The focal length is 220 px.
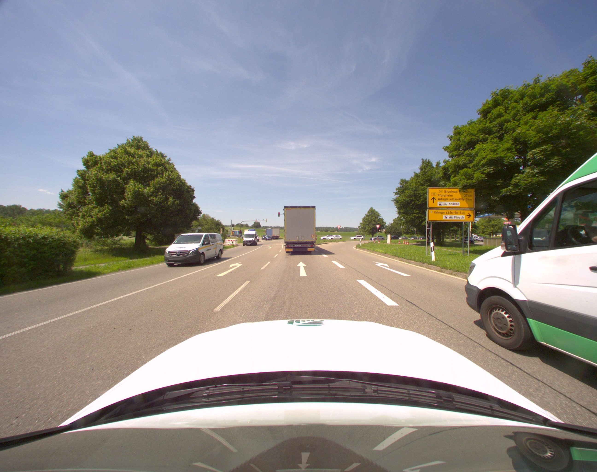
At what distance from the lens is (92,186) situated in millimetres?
17664

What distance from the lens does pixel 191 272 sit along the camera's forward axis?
968 centimetres

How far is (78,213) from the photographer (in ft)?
63.7

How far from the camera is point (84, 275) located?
9421 mm

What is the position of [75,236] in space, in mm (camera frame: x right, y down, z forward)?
(-9964, 73, 9806)

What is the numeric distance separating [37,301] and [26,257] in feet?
12.8

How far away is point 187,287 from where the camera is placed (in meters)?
6.68

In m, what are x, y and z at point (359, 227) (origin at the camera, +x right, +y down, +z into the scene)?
(19.31, -2.49, 76.24)

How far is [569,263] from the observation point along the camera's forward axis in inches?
90.0

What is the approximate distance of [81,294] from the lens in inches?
245

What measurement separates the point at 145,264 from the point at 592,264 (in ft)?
54.0

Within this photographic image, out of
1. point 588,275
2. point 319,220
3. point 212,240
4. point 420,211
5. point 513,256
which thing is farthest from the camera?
point 420,211

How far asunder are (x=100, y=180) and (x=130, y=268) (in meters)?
10.9

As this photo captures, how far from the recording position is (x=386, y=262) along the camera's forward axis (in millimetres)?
12988

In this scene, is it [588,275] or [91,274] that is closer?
[588,275]

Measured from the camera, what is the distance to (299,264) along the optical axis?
12258 millimetres

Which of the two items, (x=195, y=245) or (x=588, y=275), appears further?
(x=195, y=245)

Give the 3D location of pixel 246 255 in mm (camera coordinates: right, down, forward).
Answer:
(-4777, 1687, 18901)

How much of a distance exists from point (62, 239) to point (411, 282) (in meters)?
13.2

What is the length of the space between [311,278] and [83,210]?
1024 inches

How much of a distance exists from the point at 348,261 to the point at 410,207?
22.0 meters

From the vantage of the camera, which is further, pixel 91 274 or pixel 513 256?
pixel 91 274

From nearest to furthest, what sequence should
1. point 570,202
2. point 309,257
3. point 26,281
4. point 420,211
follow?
1. point 570,202
2. point 26,281
3. point 309,257
4. point 420,211
